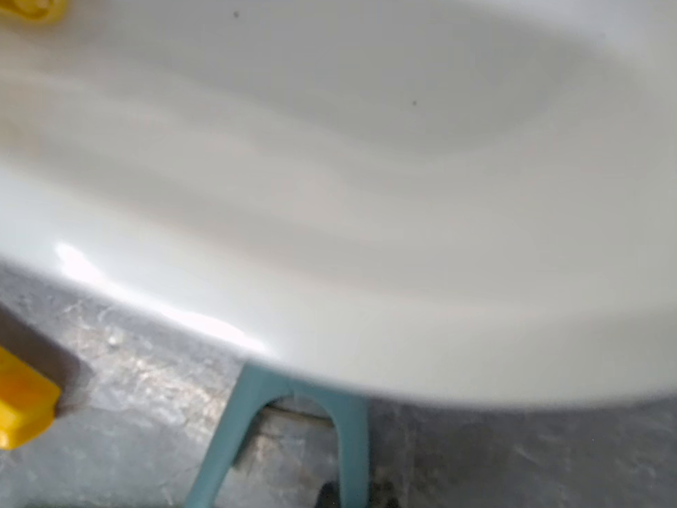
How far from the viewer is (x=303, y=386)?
0.09 meters

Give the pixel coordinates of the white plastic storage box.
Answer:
(390, 277)

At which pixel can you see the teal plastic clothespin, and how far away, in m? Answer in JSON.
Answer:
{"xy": [229, 435], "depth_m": 0.097}

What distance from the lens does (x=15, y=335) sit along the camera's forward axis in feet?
0.34

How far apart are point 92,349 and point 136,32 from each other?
0.205ft

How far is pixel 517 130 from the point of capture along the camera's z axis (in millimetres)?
84

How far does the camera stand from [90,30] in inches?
3.61

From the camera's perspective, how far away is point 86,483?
0.11 m

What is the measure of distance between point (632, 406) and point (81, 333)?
114 millimetres

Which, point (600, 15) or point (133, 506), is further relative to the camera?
point (133, 506)

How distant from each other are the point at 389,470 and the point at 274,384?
0.03m

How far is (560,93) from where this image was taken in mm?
83

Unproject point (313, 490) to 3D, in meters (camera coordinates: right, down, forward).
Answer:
(-0.005, 0.046, 0.099)

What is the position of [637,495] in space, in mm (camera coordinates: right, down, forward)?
(59, 44, 92)

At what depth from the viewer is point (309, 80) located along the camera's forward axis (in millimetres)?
88

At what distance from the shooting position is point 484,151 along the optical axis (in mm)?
85

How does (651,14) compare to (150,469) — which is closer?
(651,14)

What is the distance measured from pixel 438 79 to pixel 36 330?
0.10 meters
